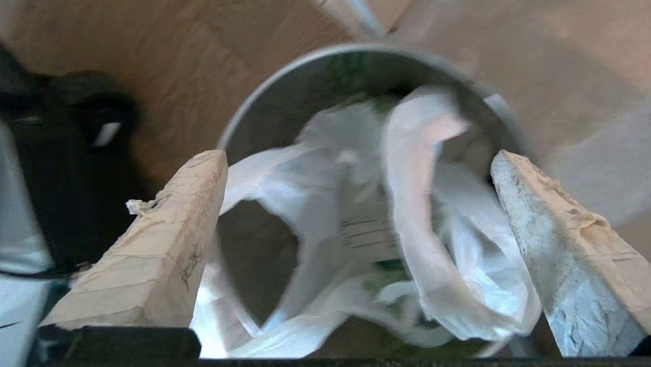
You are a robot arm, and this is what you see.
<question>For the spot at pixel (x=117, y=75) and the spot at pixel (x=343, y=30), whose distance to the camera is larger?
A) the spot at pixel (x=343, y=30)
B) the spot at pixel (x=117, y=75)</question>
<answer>B</answer>
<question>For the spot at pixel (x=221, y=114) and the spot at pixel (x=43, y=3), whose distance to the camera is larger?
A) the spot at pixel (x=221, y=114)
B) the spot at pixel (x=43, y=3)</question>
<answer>B</answer>
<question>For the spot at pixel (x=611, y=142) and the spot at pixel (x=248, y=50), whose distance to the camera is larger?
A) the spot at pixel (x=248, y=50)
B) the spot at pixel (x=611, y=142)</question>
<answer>A</answer>
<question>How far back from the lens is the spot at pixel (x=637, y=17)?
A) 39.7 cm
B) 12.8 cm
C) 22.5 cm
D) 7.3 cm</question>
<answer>A</answer>
